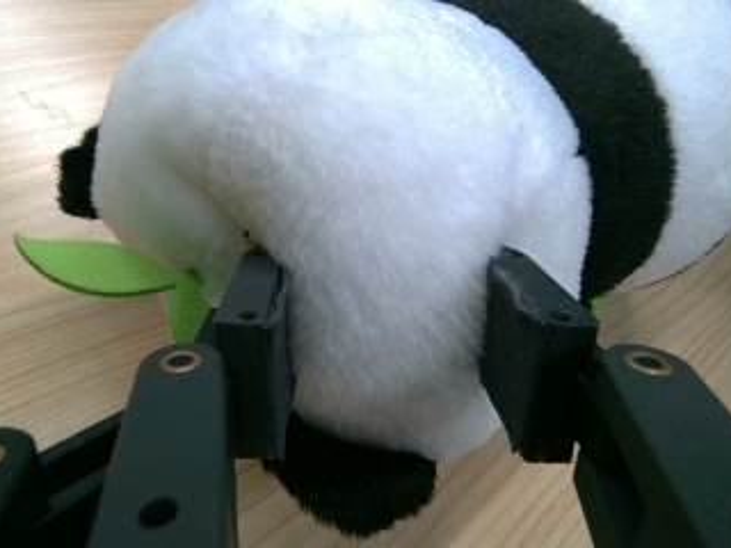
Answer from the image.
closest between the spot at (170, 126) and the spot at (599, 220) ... the spot at (170, 126)
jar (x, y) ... no jar in this image
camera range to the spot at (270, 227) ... 8.7 centimeters
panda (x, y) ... (396, 192)
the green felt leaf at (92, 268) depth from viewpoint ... 11.6 centimeters
